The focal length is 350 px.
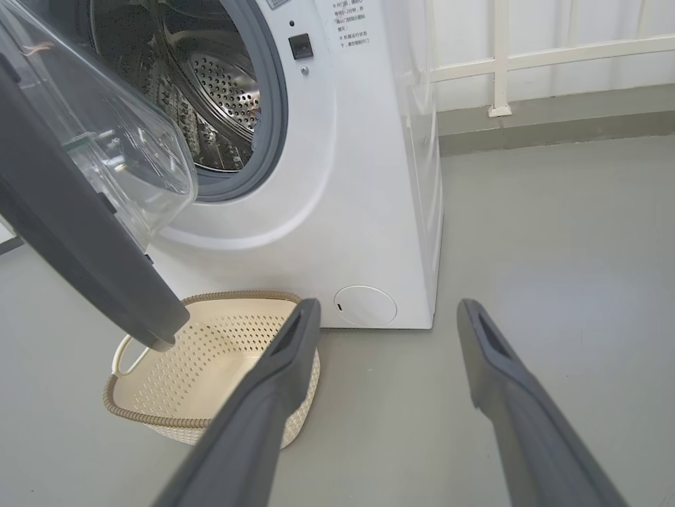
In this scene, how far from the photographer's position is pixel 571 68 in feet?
3.21

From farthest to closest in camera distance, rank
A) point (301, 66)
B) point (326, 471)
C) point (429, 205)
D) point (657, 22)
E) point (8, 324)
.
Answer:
1. point (8, 324)
2. point (657, 22)
3. point (429, 205)
4. point (326, 471)
5. point (301, 66)

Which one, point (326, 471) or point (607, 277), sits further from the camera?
point (607, 277)

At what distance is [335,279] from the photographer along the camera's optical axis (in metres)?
0.54

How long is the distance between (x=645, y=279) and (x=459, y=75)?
30.36 inches

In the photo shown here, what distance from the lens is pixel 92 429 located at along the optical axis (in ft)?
2.07

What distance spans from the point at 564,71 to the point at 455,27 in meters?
0.38

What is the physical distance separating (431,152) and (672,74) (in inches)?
38.79

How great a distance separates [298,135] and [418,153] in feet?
0.51

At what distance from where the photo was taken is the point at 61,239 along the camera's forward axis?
20.3cm

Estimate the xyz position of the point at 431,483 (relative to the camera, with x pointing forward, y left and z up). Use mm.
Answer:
(396, -112, -274)

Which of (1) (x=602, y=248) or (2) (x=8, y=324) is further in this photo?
(2) (x=8, y=324)

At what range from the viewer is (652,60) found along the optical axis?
35.27 inches

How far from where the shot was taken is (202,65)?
709mm

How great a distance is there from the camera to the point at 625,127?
0.89 metres

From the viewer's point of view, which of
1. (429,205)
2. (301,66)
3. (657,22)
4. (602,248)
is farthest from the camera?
(657,22)

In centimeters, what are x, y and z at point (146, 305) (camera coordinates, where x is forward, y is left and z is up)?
(24.9, 12.9, -3.6)

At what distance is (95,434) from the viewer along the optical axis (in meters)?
0.62

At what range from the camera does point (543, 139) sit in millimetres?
972

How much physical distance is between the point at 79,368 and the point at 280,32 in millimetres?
783

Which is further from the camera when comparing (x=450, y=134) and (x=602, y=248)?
(x=450, y=134)

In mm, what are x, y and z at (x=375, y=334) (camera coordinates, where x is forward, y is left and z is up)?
(611, -70, -144)

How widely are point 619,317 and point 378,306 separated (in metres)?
0.38
